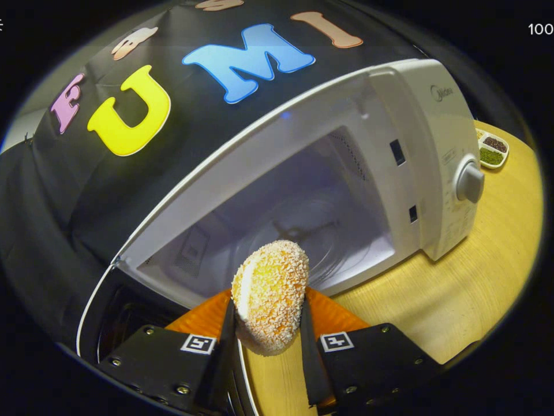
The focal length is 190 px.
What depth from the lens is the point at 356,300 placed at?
0.199 meters

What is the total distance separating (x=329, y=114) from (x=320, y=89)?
1.9cm

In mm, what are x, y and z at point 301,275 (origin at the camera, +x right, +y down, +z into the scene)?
(18, 55, 122)

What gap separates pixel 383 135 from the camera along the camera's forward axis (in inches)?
4.08

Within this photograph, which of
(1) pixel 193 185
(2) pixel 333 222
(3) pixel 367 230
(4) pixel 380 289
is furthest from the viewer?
(2) pixel 333 222

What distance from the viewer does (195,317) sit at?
0.275ft

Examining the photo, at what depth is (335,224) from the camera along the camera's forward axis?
0.949 feet

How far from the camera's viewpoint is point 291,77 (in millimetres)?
379

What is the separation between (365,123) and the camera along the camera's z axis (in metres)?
0.100

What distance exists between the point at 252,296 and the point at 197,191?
3.45 inches

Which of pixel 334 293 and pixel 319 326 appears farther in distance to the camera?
pixel 334 293

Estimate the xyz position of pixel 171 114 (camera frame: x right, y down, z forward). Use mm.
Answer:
(-289, -300, 390)

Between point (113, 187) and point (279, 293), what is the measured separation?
2.211 feet

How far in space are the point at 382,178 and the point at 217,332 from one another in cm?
16.1

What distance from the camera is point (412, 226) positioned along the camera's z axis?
15.4cm

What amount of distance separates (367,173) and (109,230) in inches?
30.85

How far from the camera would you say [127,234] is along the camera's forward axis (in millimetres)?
509

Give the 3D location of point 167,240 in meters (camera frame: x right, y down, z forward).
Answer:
(-0.094, 0.031, 0.137)

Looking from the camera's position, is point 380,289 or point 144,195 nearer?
point 380,289

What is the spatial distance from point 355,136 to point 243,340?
17.4cm

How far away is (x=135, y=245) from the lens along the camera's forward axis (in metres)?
0.138

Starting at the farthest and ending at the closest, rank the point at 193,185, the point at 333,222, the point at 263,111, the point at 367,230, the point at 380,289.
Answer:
the point at 263,111, the point at 333,222, the point at 367,230, the point at 380,289, the point at 193,185

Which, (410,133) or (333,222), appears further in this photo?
(333,222)
